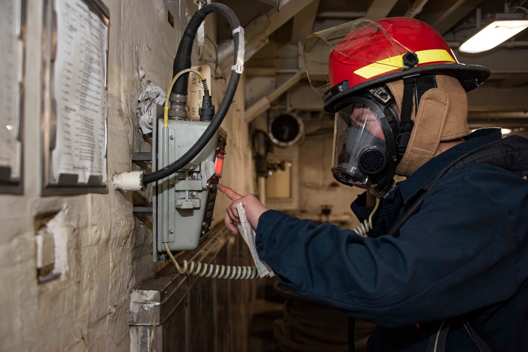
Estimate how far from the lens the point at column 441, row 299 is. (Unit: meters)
About 0.652 meters
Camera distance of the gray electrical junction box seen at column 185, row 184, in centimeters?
About 80.0 centimeters
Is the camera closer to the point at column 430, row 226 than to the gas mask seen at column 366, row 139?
Yep
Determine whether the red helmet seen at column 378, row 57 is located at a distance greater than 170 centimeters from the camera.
Nope
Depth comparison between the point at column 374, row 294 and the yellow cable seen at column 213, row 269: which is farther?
The yellow cable seen at column 213, row 269
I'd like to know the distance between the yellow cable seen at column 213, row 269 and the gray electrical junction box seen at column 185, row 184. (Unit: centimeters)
About 22.2 centimeters
